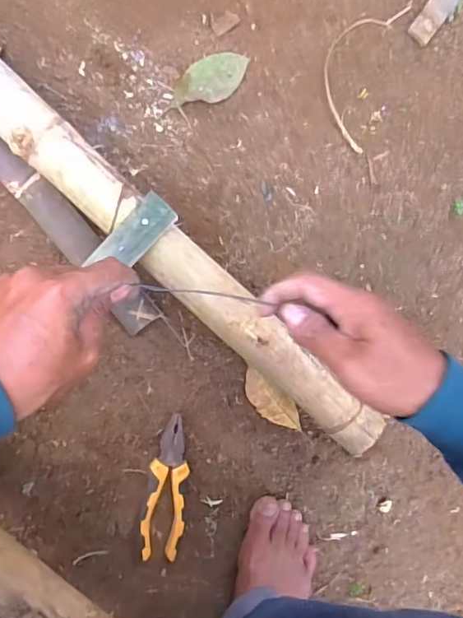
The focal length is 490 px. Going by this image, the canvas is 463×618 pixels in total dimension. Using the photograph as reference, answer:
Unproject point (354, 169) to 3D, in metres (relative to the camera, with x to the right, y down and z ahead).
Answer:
(0.140, -0.158, 0.574)

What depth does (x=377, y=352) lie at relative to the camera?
0.304 meters

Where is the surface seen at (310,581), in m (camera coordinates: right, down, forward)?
(0.090, 0.310, 0.541)

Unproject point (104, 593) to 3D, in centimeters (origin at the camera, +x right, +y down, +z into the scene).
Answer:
(-13.9, 31.2, 52.3)

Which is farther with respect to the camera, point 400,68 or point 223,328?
point 400,68

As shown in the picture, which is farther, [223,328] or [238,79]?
[238,79]

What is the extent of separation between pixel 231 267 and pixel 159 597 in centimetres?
37.4

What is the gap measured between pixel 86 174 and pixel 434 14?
42.9cm

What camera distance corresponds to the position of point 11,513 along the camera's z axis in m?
0.516

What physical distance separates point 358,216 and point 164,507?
394mm

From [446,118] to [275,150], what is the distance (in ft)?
0.683

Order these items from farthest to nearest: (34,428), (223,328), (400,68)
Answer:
(400,68) > (34,428) > (223,328)

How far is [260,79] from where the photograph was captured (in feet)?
1.837

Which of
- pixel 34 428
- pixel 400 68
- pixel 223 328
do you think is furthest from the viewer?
pixel 400 68

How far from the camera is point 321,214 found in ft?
1.867

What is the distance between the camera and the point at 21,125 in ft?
1.455

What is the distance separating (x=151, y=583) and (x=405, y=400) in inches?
15.27

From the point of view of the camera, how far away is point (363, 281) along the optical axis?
0.576 metres

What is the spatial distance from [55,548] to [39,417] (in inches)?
5.62

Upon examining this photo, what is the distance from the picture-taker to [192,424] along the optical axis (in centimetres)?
53.8

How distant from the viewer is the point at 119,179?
0.466 metres

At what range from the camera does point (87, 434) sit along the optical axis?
52.5 cm
